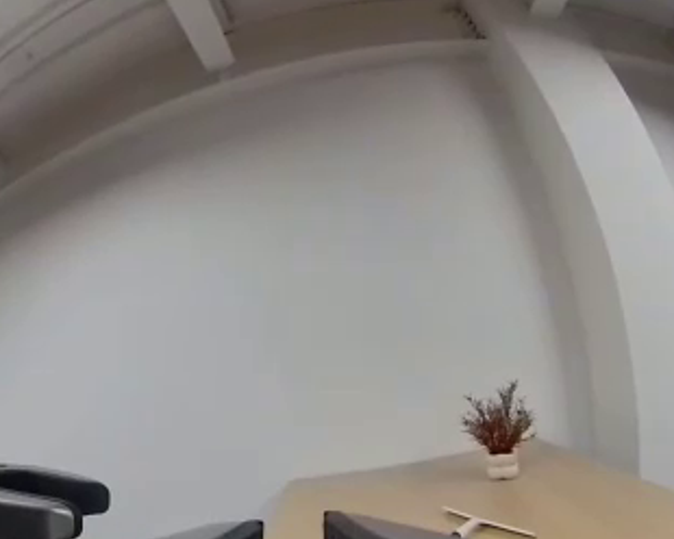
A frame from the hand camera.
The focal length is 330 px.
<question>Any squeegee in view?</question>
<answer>yes</answer>
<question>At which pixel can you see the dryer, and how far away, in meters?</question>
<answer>I'd need a view that shows the dryer, and this one doesn't.</answer>
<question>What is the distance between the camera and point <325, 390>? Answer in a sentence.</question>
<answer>Its depth is about 1.23m.</answer>
